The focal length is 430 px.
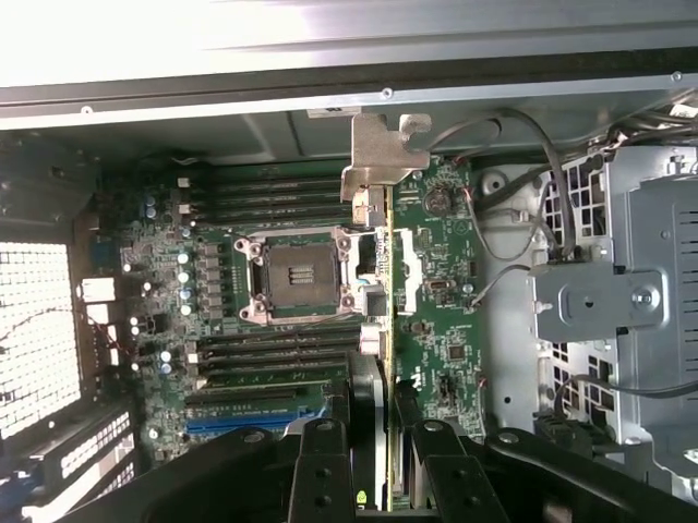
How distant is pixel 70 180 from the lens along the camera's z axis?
271 millimetres

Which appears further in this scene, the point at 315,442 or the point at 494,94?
the point at 494,94

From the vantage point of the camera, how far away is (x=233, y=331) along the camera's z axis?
347 mm

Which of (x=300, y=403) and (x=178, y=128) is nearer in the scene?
(x=178, y=128)

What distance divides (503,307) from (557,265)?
0.091 meters

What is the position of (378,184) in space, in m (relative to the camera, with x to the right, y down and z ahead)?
(0.010, -0.028, 0.144)

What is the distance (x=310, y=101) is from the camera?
0.649 feet

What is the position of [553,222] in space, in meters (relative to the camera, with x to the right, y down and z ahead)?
(0.167, -0.036, 0.347)

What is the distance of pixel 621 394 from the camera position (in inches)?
10.89

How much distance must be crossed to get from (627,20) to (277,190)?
331mm

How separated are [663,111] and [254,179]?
0.926ft

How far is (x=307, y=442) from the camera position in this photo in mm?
98

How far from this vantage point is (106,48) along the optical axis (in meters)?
0.357

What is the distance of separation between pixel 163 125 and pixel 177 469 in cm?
22.1

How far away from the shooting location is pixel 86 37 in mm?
356

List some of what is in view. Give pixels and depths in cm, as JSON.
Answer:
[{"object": "gpu", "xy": [384, 217], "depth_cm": 14.2}, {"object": "motherboard", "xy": [447, 328], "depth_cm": 35.2}]

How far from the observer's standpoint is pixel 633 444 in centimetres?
27.7
